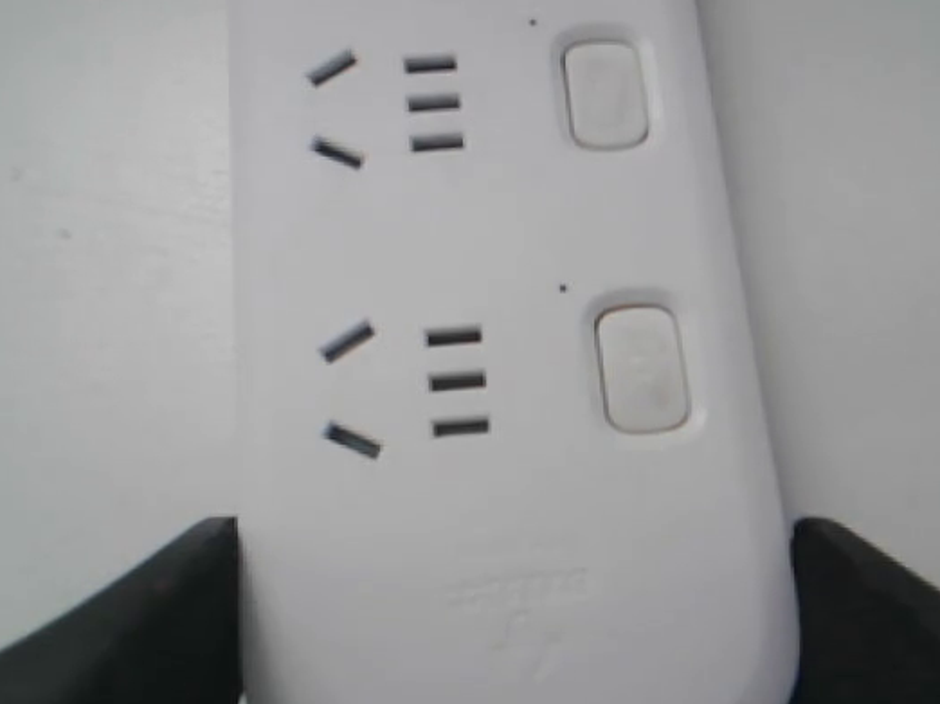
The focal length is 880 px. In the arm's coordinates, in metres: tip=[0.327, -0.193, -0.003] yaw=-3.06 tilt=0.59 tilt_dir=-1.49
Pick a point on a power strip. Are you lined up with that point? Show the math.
Power strip: pixel (508, 443)
Going straight down, the gripper lands at: (525, 619)
Gap right in the picture ~ -0.002 m
Gap up in the picture ~ 0.021 m
Picture right, in the arm's axes = (cos(yaw), sin(yaw)) = (cos(-3.06), sin(-3.06)) = (-0.997, -0.082)
Picture up, in the arm's axes = (-sin(yaw), cos(yaw)) = (0.082, -0.997)
Move = gap right * picture right + gap up * picture up = -0.002 * (-0.997, -0.082) + 0.021 * (0.082, -0.997) = (0.004, -0.021) m
New position = tip + move = (0.327, -0.193) + (0.004, -0.021) = (0.331, -0.214) m
Length of the move = sqrt(0.004**2 + (-0.021)**2) = 0.021 m
Lined up (within 0.02 m)? 0.021 >= 0.02, so no
